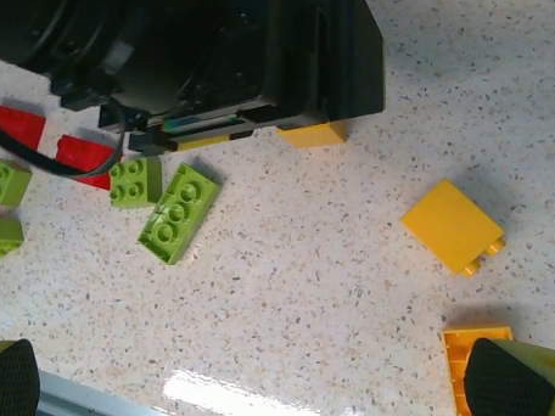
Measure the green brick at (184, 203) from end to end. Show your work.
Actual size ≈ 6.3 cm
Opposite edges: (155, 254), (201, 175)
Size in the image = sqrt((201 - 155)^2 + (254 - 175)^2) = 91 px
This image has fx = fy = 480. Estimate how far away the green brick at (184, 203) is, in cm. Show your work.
Distance from the camera = focal length * actual size / size in the image = 480 * 6.3 / 91 = 33.2 cm
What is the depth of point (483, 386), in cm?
8.7
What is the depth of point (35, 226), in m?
0.39
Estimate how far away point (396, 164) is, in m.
0.28
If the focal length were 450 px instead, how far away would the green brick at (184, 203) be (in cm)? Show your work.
Distance from the camera = focal length * actual size / size in the image = 450 * 6.3 / 91 = 31.2 cm
